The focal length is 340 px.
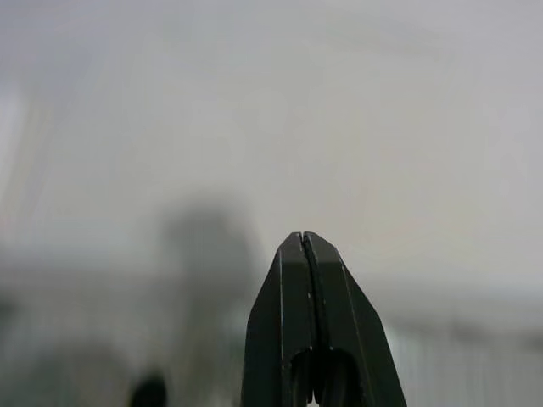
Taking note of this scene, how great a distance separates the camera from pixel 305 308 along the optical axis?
0.072m

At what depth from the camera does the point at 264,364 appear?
63 mm

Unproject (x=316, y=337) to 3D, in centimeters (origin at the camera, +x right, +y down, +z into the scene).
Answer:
(0.9, 2.7, 6.8)

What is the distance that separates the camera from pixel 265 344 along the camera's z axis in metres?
0.067

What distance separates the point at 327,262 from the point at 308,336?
0.021 m

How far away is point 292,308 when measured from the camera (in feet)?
0.235

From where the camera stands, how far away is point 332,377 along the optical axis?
2.65 inches

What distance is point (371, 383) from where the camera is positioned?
0.061 meters

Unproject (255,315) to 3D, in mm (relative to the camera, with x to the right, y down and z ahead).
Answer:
(-3, 25, 74)

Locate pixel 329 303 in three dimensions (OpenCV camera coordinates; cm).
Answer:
(1.2, 2.1, 7.2)

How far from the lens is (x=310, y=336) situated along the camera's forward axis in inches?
2.62

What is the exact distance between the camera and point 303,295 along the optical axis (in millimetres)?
75

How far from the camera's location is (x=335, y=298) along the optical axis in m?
0.073
